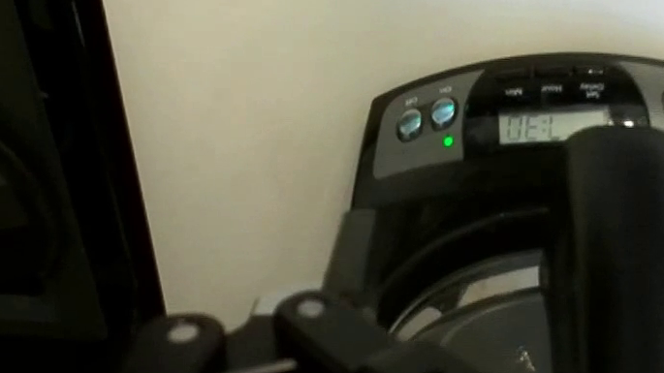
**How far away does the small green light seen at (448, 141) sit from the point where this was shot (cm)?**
24.3 cm

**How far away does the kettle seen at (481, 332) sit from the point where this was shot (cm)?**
21.2 cm

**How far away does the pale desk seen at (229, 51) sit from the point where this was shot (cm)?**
28.6 cm

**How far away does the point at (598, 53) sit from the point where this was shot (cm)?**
25.1 cm

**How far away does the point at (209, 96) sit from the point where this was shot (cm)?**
29.8 cm

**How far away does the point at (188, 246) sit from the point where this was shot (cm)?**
34.1 cm

